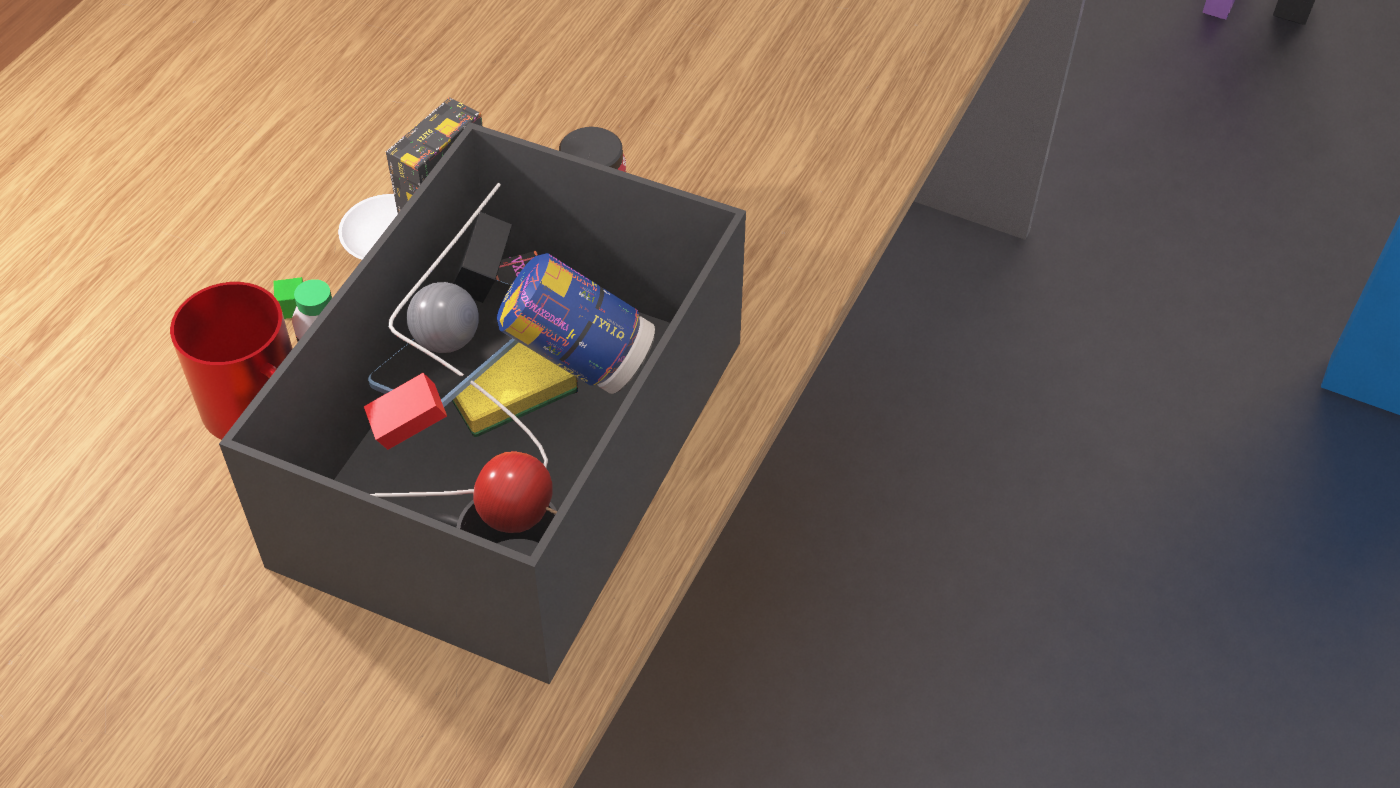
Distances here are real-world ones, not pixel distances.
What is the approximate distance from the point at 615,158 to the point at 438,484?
33.6 centimetres

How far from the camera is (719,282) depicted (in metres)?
1.352

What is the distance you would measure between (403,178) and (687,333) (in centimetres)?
30.0

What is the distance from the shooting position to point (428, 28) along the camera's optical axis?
1.758 metres

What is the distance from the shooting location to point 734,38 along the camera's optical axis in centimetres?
175.3

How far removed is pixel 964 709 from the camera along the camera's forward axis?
200.8 cm

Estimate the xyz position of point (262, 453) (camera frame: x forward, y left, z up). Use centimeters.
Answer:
(119.7, 32.0, -4.3)

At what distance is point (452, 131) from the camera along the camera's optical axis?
55.83 inches

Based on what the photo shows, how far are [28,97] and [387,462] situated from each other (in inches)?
24.66

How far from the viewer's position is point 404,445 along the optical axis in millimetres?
1410

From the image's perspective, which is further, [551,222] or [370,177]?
[370,177]

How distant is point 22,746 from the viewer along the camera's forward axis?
1236 mm

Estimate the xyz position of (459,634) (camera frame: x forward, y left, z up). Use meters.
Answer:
(1.273, 0.187, -0.187)

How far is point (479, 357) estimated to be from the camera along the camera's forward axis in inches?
52.23

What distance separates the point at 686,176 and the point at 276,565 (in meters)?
0.568

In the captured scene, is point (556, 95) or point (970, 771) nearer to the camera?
point (556, 95)

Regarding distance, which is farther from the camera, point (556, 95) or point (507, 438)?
point (556, 95)
